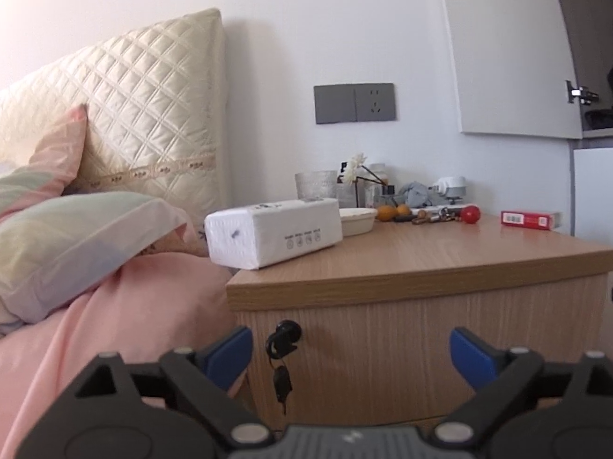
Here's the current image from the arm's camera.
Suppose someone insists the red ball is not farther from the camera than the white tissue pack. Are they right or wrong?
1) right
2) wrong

2

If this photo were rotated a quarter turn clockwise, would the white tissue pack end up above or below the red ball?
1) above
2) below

1

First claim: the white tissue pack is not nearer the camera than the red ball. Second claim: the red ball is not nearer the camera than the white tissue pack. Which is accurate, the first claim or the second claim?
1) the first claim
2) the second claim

2

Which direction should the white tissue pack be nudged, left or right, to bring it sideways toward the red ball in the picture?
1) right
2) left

1

